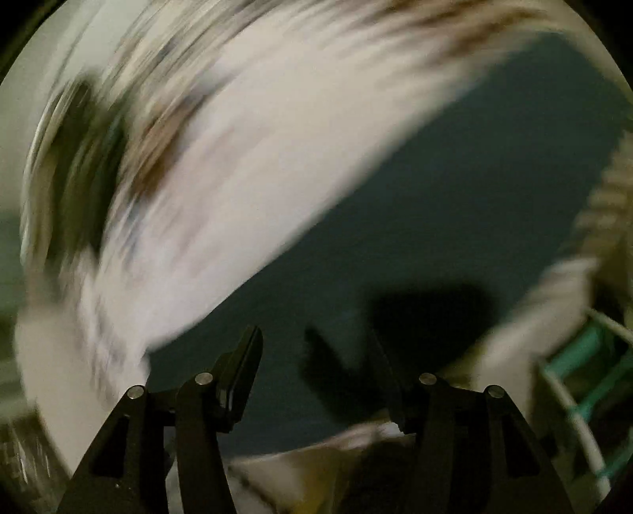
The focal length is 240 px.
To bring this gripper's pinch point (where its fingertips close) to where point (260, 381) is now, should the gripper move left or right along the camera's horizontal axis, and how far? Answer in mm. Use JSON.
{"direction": "left", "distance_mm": 35}

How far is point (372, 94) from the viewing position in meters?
0.085

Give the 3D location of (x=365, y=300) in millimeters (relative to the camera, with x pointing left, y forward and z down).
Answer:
(-25, 112, 16)

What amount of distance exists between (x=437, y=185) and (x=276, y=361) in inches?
5.03

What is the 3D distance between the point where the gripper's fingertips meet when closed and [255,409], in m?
0.082

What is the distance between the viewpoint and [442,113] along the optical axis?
3.12 inches

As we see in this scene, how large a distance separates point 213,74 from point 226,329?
0.179 m

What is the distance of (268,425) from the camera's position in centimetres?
15.0

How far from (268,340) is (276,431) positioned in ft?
0.257

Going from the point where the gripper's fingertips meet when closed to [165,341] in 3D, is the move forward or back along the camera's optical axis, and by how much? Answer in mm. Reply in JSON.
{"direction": "forward", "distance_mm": 63}

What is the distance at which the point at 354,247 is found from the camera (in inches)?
4.33

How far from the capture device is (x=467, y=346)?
9.3 cm

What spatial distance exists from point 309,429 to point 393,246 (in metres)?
0.127

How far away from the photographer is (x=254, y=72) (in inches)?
4.20

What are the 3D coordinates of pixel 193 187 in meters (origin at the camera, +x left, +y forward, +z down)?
(0.078, 0.140, -0.052)

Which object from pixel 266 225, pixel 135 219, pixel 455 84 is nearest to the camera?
pixel 455 84

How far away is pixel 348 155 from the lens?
0.101 metres

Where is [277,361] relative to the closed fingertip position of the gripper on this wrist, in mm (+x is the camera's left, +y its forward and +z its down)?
(23, 8, 21)

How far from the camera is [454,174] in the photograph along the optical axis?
85 mm

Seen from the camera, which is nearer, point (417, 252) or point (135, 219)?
point (417, 252)

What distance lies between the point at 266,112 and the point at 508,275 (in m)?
0.143

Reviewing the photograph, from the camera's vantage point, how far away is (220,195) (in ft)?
0.429

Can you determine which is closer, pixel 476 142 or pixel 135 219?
pixel 476 142

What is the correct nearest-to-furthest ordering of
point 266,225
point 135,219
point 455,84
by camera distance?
1. point 455,84
2. point 266,225
3. point 135,219

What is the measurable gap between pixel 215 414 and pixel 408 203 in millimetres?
109

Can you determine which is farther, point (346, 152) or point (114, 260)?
point (114, 260)

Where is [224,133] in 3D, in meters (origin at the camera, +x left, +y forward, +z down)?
(0.053, 0.122, -0.079)
